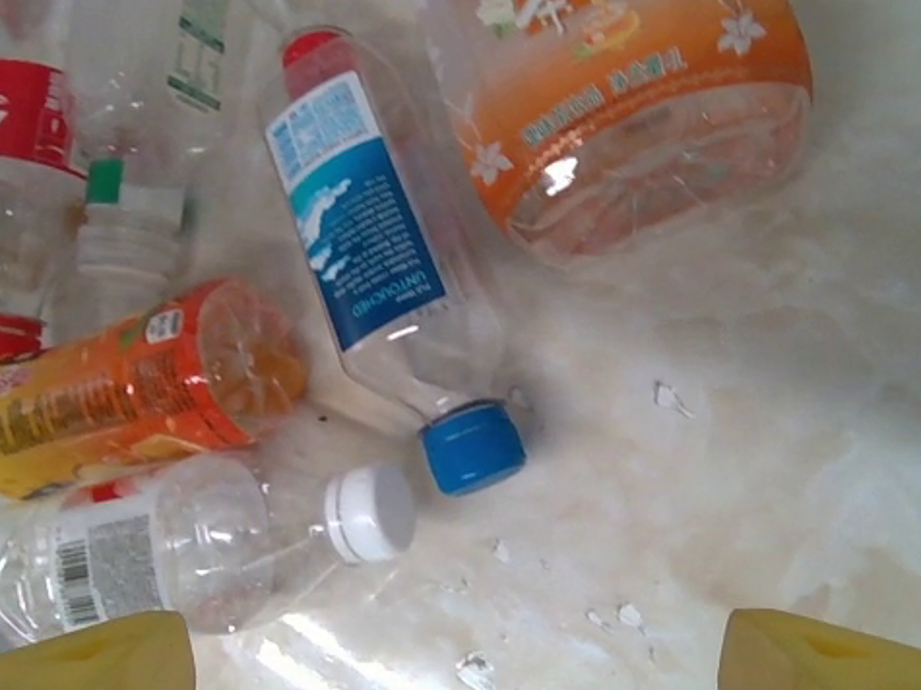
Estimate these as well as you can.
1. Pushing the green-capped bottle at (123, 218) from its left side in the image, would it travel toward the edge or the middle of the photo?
The middle.
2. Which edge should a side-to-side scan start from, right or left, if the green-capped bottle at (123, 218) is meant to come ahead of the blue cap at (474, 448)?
Left.
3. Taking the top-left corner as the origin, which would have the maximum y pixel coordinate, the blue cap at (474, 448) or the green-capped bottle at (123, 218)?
The blue cap.
